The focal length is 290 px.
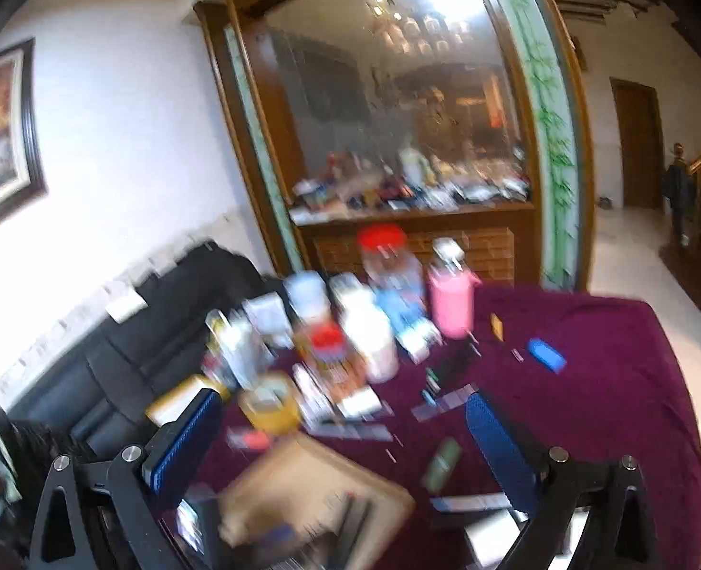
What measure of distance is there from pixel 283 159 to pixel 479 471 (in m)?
1.569

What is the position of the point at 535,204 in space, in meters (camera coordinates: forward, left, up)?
(0.989, -0.749, 0.339)

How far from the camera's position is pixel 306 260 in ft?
5.494

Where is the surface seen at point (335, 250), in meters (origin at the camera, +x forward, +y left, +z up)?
(1.525, 0.077, 0.180)

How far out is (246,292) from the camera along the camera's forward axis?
148.1 cm

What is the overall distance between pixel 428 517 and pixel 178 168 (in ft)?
6.000

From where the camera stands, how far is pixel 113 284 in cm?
107.1

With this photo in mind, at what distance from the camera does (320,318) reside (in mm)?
543

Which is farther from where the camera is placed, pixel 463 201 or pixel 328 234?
pixel 328 234

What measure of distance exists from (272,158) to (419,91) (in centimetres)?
81.4

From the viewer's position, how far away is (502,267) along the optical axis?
1.157 m

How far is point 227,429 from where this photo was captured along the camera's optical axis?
46.9 centimetres

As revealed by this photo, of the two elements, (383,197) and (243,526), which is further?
(383,197)

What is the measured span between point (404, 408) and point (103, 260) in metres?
1.439

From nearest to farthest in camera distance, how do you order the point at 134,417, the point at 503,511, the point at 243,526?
the point at 503,511 < the point at 243,526 < the point at 134,417

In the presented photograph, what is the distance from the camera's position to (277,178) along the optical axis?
58.09 inches

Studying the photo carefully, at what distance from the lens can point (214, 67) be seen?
1232 mm

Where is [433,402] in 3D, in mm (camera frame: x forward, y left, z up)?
(430, -134, -186)

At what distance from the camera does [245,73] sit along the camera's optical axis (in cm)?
119.6

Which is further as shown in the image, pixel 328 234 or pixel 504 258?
pixel 328 234

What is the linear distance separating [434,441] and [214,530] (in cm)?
31.9

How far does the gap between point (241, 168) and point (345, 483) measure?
1.658m

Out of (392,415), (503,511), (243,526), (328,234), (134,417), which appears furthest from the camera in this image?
(328,234)
